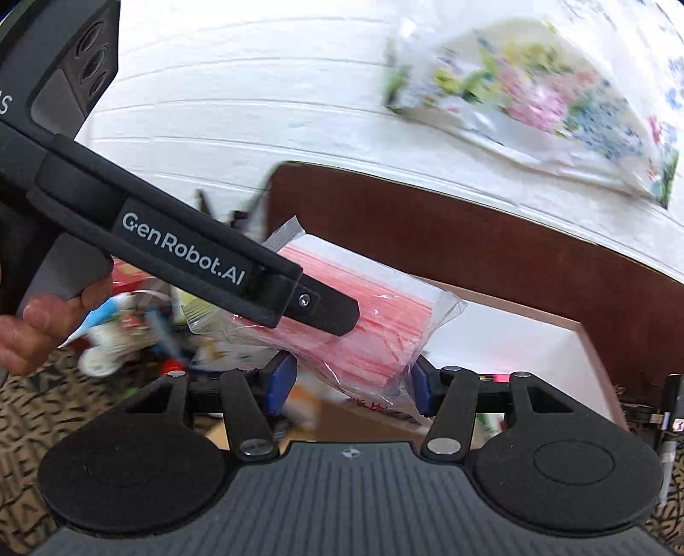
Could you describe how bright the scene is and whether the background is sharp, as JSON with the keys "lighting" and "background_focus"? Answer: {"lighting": "bright", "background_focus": "blurry"}
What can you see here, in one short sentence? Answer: A black gripper, part of a hand, a clear-wrapped pack, an open box, a pile of clutter and a floral plastic bag against a white wall.
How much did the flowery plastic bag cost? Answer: Can't tell from the photo.
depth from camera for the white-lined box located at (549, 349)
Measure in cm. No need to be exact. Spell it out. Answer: forty-one centimetres
